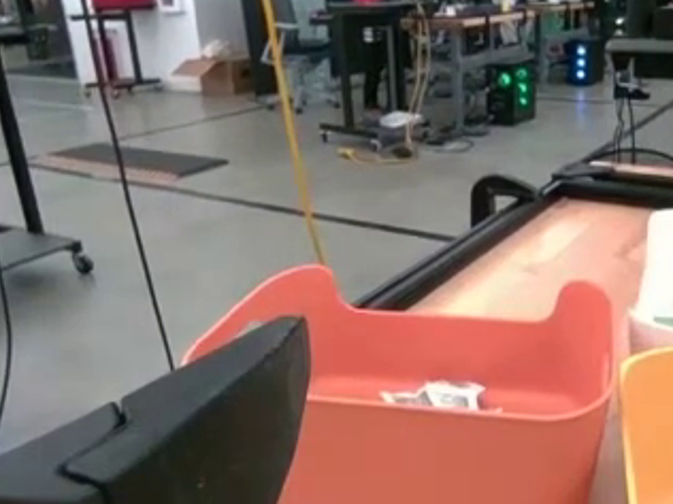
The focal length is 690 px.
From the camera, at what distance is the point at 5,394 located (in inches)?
77.05

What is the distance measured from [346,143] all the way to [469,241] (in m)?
3.257

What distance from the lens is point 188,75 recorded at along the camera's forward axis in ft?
16.679

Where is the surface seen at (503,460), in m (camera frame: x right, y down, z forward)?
(0.071, 0.088, 0.287)

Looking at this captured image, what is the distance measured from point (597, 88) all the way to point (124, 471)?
16.173 ft

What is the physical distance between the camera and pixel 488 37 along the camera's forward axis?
388.1 centimetres

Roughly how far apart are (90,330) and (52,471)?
227.8 centimetres

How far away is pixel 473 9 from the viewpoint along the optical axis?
373.7 cm

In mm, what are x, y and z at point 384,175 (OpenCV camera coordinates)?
(237, -366, 3292)

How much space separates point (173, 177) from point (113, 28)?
2275 millimetres

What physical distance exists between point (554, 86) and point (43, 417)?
3.910 metres

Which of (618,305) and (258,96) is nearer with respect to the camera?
(618,305)

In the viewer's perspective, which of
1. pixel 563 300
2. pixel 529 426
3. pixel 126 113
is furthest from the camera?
pixel 126 113

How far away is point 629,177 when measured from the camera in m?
0.784

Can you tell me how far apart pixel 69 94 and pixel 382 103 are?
2.586m

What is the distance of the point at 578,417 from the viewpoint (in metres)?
0.273

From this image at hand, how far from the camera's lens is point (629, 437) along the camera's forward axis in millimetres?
282

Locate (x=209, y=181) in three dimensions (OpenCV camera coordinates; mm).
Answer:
(-585, -342, 3477)

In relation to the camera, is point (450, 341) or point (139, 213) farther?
point (139, 213)

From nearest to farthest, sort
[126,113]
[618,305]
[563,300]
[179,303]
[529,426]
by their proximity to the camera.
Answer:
1. [529,426]
2. [563,300]
3. [618,305]
4. [179,303]
5. [126,113]

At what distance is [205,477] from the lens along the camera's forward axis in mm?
80

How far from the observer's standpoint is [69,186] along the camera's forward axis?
3684 mm

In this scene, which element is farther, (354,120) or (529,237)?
(354,120)
